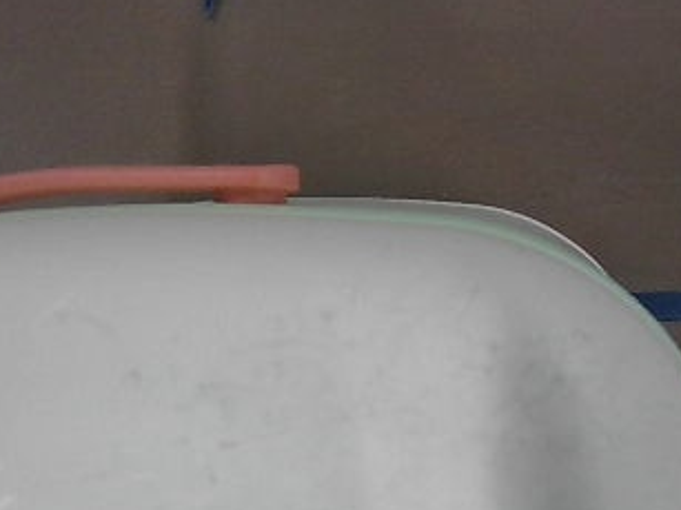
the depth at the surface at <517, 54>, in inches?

Approximately 12.9 in.

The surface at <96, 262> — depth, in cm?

I'd estimate 17.3 cm.

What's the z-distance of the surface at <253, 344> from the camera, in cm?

I'd say 16.4 cm.

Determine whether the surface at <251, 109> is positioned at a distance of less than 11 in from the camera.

No.

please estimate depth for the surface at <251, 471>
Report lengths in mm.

Around 163 mm.

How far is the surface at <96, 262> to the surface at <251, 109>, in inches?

About 7.1 in apart.

